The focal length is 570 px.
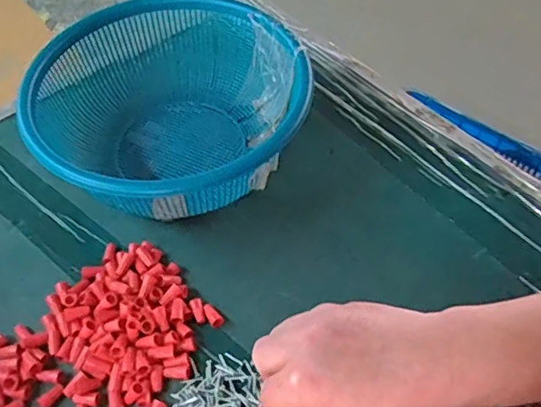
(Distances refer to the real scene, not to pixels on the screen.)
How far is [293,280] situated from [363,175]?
15.3 cm

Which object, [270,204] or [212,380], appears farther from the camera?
[270,204]

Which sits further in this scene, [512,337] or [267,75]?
[267,75]

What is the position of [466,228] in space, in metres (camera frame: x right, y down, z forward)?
(0.197, 0.025, 0.579)

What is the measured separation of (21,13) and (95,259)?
6.456ft

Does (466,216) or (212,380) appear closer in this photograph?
(212,380)

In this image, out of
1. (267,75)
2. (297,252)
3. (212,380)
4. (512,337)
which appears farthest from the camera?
(267,75)

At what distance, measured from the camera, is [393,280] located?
554mm

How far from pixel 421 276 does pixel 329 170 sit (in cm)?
15.7

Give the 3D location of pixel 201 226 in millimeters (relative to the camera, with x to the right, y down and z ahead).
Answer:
(-71, 24, 583)

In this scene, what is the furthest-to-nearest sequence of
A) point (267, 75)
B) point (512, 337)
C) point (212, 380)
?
point (267, 75)
point (212, 380)
point (512, 337)

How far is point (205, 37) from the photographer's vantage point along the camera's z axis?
683 millimetres

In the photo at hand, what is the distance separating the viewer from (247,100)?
0.680 metres

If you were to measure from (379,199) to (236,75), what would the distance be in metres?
0.232

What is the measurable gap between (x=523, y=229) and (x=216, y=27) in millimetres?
406

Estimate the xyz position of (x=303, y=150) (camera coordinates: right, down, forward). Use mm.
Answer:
(38, -61, 654)

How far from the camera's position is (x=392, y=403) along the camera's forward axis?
1.035ft

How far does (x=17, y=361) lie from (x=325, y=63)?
496mm

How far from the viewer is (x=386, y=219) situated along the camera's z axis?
584 mm

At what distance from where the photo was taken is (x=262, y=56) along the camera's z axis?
2.137ft

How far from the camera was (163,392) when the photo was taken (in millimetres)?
479

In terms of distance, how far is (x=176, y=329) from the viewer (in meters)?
0.508

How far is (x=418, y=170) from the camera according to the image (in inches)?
24.87
